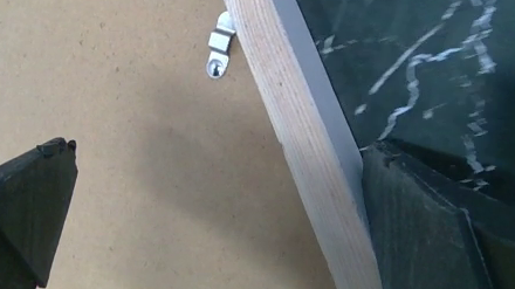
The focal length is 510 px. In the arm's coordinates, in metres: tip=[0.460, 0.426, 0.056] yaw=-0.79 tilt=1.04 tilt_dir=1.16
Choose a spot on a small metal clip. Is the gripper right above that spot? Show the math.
Small metal clip: at (220, 38)
Where the gripper would land: (258, 145)
Offset right in the picture ≈ -0.012 m
Offset up in the picture ≈ 0.037 m
Picture right, in the arm's axes = (cos(yaw), sin(yaw)) = (cos(-0.79), sin(-0.79)) = (0.704, -0.710)
Picture up, in the arm's axes = (-sin(yaw), cos(yaw)) = (0.710, 0.704)
Move = offset right × picture right + offset up × picture up = -0.012 × (0.704, -0.710) + 0.037 × (0.710, 0.704) = (0.018, 0.035) m
Goal = tip + move = (0.460, 0.426) + (0.018, 0.035) = (0.478, 0.461) m
Distance to move = √(0.018² + 0.035²) = 0.039 m
Lined up (within 0.02 m)? 0.039 ≥ 0.02, so no
